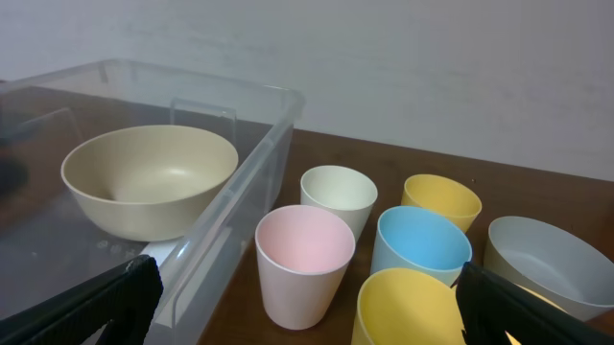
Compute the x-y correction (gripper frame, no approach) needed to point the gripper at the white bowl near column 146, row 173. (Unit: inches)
left by 7.6 in, down by 3.5 in
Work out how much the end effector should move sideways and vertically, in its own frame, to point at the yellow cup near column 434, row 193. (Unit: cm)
right by 14.5 cm, down by 9.7 cm
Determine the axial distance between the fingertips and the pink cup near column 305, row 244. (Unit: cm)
about 15.9 cm
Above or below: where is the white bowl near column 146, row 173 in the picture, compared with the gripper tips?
above
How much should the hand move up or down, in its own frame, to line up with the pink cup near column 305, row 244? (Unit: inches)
down by 4.2 in
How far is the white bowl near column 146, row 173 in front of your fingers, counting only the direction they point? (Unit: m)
about 0.269 m
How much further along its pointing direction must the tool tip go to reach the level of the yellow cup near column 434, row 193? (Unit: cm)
about 23.9 cm
